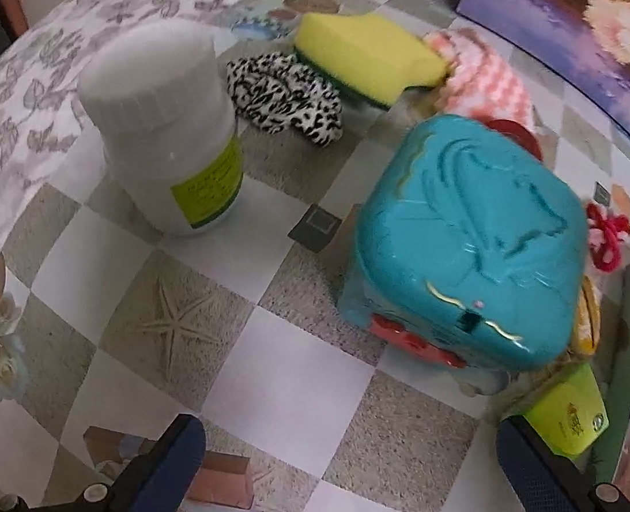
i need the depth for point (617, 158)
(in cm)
Close to 24.7 cm.

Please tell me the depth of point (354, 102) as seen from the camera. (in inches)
I'd estimate 8.9 in.

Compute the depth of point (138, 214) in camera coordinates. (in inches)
I'd estimate 7.3 in.

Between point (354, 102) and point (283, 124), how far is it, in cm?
I'd say 7.1 cm.

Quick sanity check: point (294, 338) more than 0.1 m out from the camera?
Yes.

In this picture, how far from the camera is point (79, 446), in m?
About 0.137 m.

